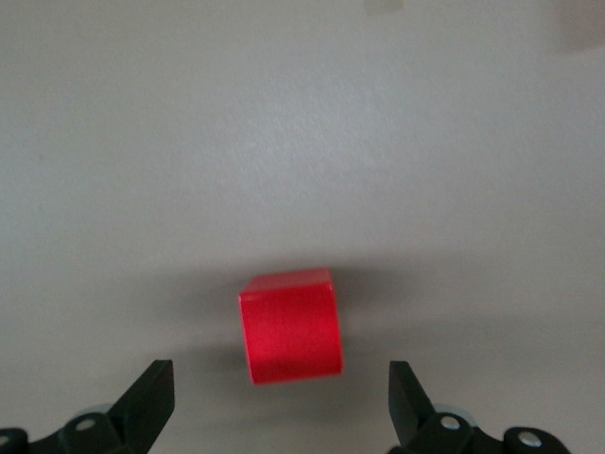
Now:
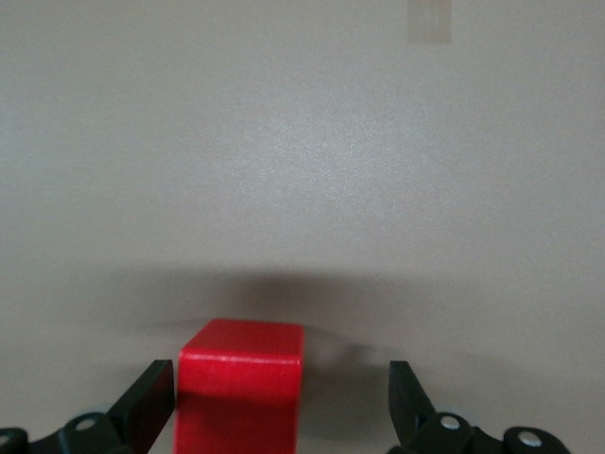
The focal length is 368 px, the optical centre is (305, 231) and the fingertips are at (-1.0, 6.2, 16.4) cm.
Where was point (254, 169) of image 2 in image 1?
[262, 149]
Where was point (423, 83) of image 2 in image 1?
[386, 47]
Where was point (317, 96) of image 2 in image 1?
[300, 76]
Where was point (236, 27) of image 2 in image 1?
[222, 32]
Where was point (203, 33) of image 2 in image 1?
[196, 43]
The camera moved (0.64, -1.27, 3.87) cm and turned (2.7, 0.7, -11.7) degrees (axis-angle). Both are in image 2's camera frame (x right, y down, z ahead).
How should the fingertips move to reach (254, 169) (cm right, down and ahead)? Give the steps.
Same point in image 1: (262, 149)
Lens distortion: small
Corrected for the turn = (262, 149) rotated by (-2.7, -0.7, 11.7) degrees = (274, 159)
Shift in x = 274 - 254 = 20 px
Pixels from centre = 274 - 305 = -31 px
Depth = (focal length × move right - pixels from centre × move ahead) / shift = (368 × 0.64 - (-31) × 3.87) / 20 = (235.52 - (-119.97)) / 20 = 355.49 / 20 = 17.8 cm
Right of the camera = (x - centre x) × depth / focal length = (254 - 305) × 17.8 / 368 = -2.5 cm
Down from the camera = (y - centre y) × depth / focal length = (169 - 231) × 17.8 / 368 = -3.0 cm
From the fingertips = (right, down, depth) - fingertips = (-2.5, -3.0, 17.8) - (-1.0, 6.2, 16.4) = (-1.5, -9.2, 1.4) cm
Between the fingers? no
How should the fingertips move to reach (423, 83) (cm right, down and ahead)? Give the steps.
Same point in image 1: (386, 47)
Lens distortion: small
Corrected for the turn = (386, 47) rotated by (-2.7, -0.7, 11.7) degrees = (413, 88)
Shift in x = 413 - 423 = -10 px
Pixels from centre = 413 - 305 = 108 px
Depth = (focal length × move right - pixels from centre × move ahead) / shift = (368 × 0.64 - 108 × 3.87) / (-10) = (235.52 - 417.96) / (-10) = -182.44 / (-10) = 18.2 cm
Right of the camera = (x - centre x) × depth / focal length = (423 - 305) × 18.2 / 368 = 5.8 cm
Down from the camera = (y - centre y) × depth / focal length = (83 - 231) × 18.2 / 368 = -7.3 cm
From the fingertips = (right, down, depth) - fingertips = (5.8, -7.3, 18.2) - (-1.0, 6.2, 16.4) = (6.8, -13.5, 1.8) cm
Between the fingers? no
